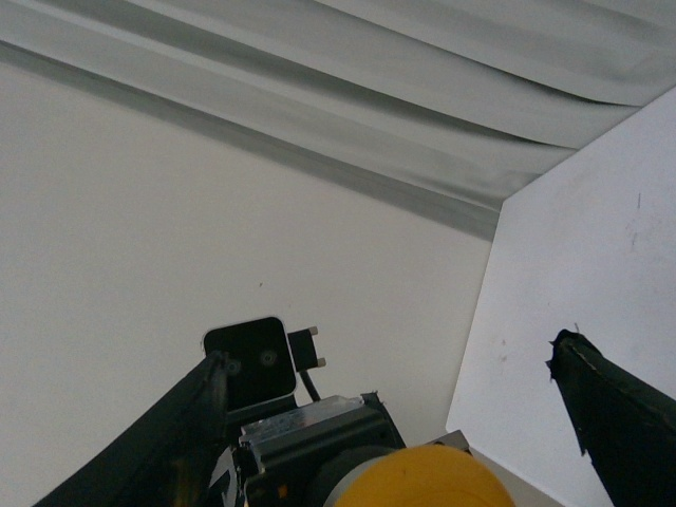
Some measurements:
Depth of the spot at (162, 24) from the viewer? Use centimeters. 58.1cm
Depth of the spot at (561, 56) from the viewer? Use centimeters. 47.2cm
Depth of the spot at (559, 75) from the viewer? Use centimeters. 49.9cm
Depth of the spot at (128, 24) from the viewer? Use centimeters. 60.2cm
Depth of the spot at (290, 92) from the viewer? Use centimeters. 65.5cm
Depth of the spot at (537, 168) from the viewer? Use centimeters. 70.9cm
